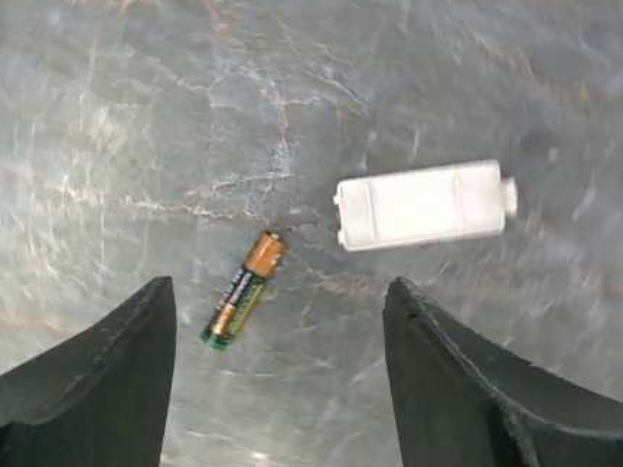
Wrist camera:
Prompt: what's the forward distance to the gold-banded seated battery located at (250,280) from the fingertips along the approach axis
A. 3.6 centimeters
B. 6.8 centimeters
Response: A.

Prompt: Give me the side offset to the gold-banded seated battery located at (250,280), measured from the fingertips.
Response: 1.1 centimeters left

